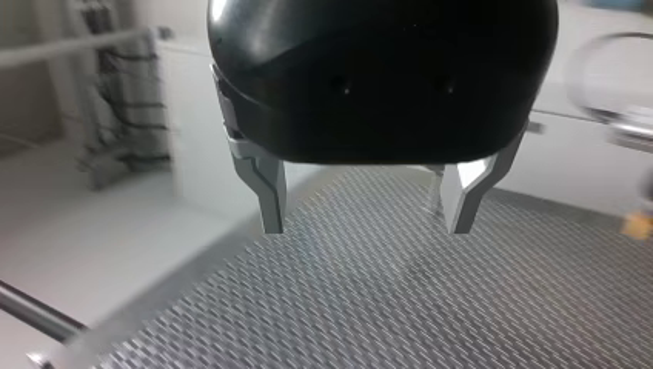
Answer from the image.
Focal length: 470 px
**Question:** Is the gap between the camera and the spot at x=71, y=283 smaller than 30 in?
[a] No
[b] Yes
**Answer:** [a] No

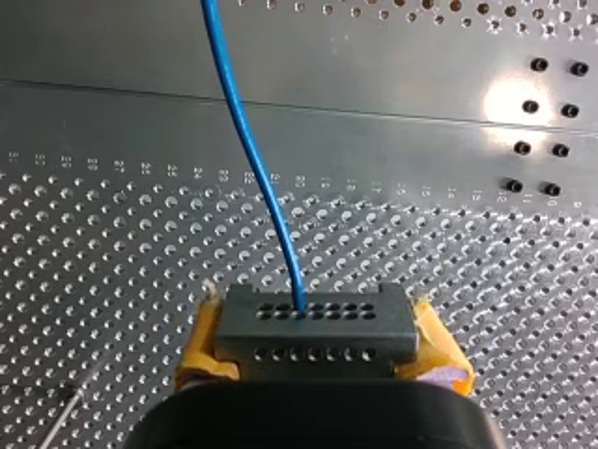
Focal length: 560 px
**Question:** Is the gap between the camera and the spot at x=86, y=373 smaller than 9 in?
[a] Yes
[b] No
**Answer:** [b] No

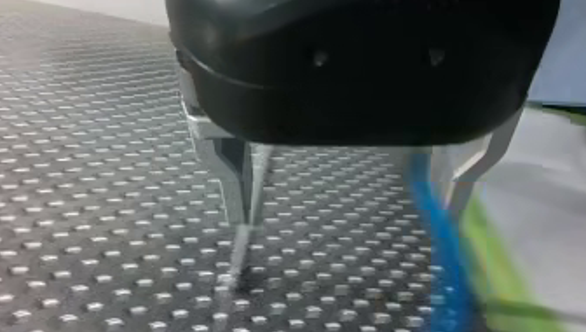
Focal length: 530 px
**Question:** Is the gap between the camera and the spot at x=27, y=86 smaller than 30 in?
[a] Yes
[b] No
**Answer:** [a] Yes

